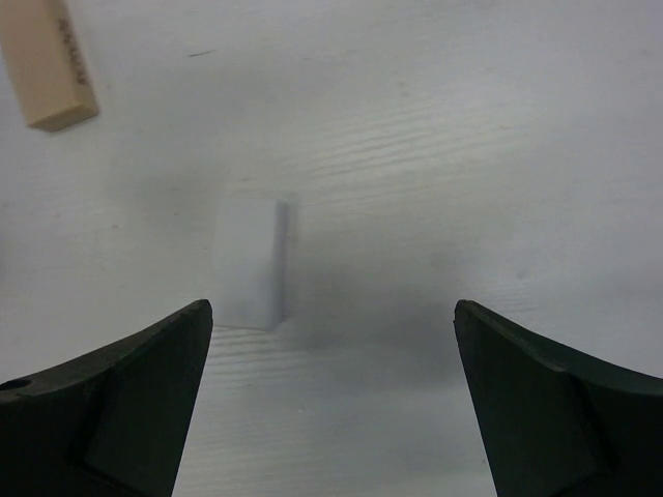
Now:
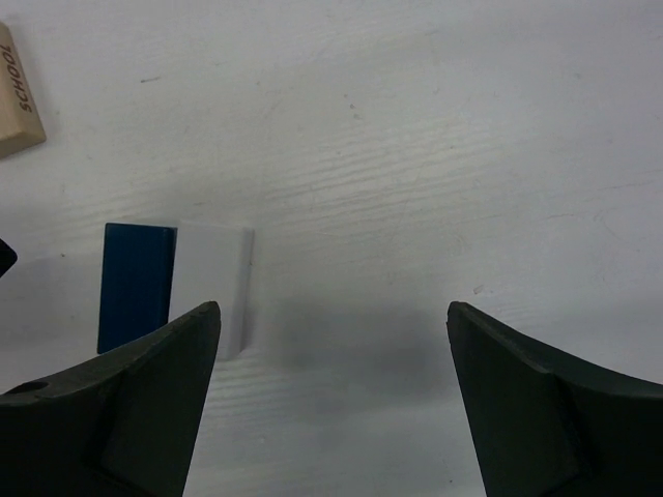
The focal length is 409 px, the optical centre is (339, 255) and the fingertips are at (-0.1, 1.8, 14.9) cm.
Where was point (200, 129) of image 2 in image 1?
[247, 105]
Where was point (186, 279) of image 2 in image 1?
[230, 252]
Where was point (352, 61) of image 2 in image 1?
[402, 36]
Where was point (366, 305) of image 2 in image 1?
[405, 285]
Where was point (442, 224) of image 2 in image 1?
[488, 207]
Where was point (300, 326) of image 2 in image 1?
[338, 303]
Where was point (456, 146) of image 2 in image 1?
[507, 127]
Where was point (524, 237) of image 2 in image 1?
[573, 222]
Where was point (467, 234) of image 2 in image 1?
[514, 218]
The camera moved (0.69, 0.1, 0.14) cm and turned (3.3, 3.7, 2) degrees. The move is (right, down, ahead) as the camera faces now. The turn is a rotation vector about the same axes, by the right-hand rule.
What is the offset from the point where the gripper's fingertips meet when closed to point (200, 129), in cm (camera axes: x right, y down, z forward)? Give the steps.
In image 1: (247, 105)
Lens distortion: small
With the camera's turn undone = (247, 105) rotated by (-3.3, -3.7, -2) degrees = (216, 133)
Shift in x = 216 − 200 = 16 px
Pixels from centre = 216 − 339 = -123 px
Depth = (focal length × move right − pixels from centre × move ahead) ÷ shift = (409 × 0.69 − (-123) × 0.14) ÷ 16 = (282.21 − (-17.22)) ÷ 16 = 299.43 ÷ 16 = 18.7 cm
Right of the camera = (x − centre x) × depth ÷ focal length = (200 − 339) × 18.7 ÷ 409 = -6.4 cm
Down from the camera = (y − centre y) × depth ÷ focal length = (129 − 255) × 18.7 ÷ 409 = -5.8 cm
Offset = (right, down, depth) − fingertips = (-6.4, -5.8, 18.7) − (-0.1, 1.8, 14.9) = (-6.3, -7.6, 3.8) cm
Would the fingertips close on that exact spot? no
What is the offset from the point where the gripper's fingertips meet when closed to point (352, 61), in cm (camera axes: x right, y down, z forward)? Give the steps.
In image 1: (402, 36)
Lens distortion: small
With the camera's turn undone = (402, 36) rotated by (-3.3, -3.7, -2) degrees = (367, 65)
Shift in x = 367 − 352 = 15 px
Pixels from centre = 367 − 339 = 28 px
Depth = (focal length × move right − pixels from centre × move ahead) ÷ shift = (409 × 0.69 − 28 × 0.14) ÷ 15 = (282.21 − 3.92) ÷ 15 = 278.29 ÷ 15 = 18.6 cm
Right of the camera = (x − centre x) × depth ÷ focal length = (352 − 339) × 18.6 ÷ 409 = 0.6 cm
Down from the camera = (y − centre y) × depth ÷ focal length = (61 − 255) × 18.6 ÷ 409 = -8.8 cm
Offset = (right, down, depth) − fingertips = (0.6, -8.8, 18.6) − (-0.1, 1.8, 14.9) = (0.7, -10.6, 3.7) cm
Would the fingertips close on that exact spot? no
